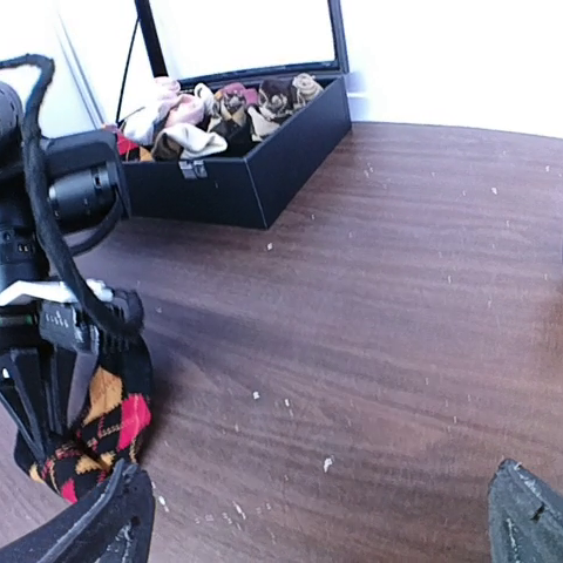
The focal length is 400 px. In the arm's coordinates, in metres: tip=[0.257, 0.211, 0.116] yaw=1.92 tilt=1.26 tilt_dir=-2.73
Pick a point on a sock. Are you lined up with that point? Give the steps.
Sock: at (110, 427)
Where the gripper would land if lowered straight down: (362, 552)
Error right in the image: about -0.160 m
Error up in the image: about 0.073 m
Image right, in the arm's axes = (cos(yaw), sin(yaw)) = (cos(1.92), sin(1.92)) = (-0.342, 0.940)
Image up, in the arm's axes = (-sin(yaw), cos(yaw)) = (-0.940, -0.342)
Move = error right * image right + error up * image up = -0.160 * (-0.342, 0.940) + 0.073 * (-0.940, -0.342) = (-0.014, -0.175) m
New position = tip + move = (0.257, 0.211) + (-0.014, -0.175) = (0.243, 0.036) m
Length of the move = sqrt((-0.014)^2 + (-0.175)^2) = 0.176 m
Lined up (within 0.02 m)? 0.176 >= 0.02, so no
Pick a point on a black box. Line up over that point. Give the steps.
Black box: at (225, 190)
Where the gripper would land if lowered straight down: (362, 552)
Error right in the image: about -0.097 m
Error up in the image: about 0.292 m
Image right, in the arm's axes = (cos(yaw), sin(yaw)) = (cos(1.92), sin(1.92)) = (-0.342, 0.940)
Image up, in the arm's axes = (-sin(yaw), cos(yaw)) = (-0.940, -0.342)
Move = error right * image right + error up * image up = -0.097 * (-0.342, 0.940) + 0.292 * (-0.940, -0.342) = (-0.241, -0.191) m
New position = tip + move = (0.257, 0.211) + (-0.241, -0.191) = (0.016, 0.020) m
Length of the move = sqrt((-0.241)^2 + (-0.191)^2) = 0.308 m
Lined up before moving (within 0.02 m)? 0.308 >= 0.02, so no
